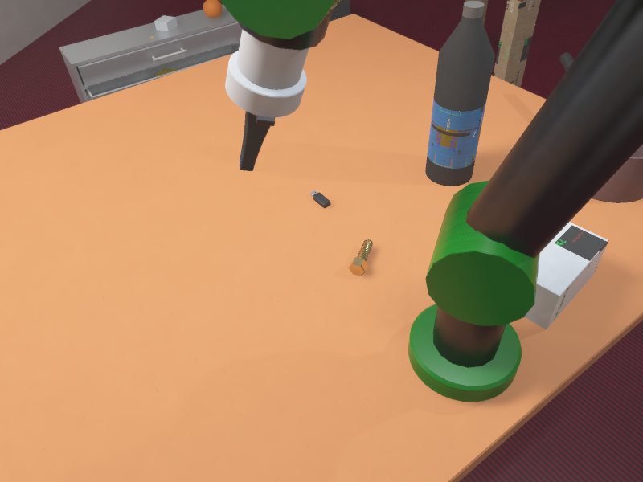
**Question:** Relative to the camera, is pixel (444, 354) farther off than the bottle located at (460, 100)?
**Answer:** No

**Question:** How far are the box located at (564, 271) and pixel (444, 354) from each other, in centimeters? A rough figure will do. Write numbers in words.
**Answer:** Twenty-one centimetres

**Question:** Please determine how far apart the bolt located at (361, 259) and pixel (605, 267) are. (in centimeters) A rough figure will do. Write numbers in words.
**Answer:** Thirty-eight centimetres

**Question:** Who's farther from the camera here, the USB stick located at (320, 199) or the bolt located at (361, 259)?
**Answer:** The USB stick

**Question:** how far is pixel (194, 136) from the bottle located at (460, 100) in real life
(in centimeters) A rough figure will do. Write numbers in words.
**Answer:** Fifty-seven centimetres

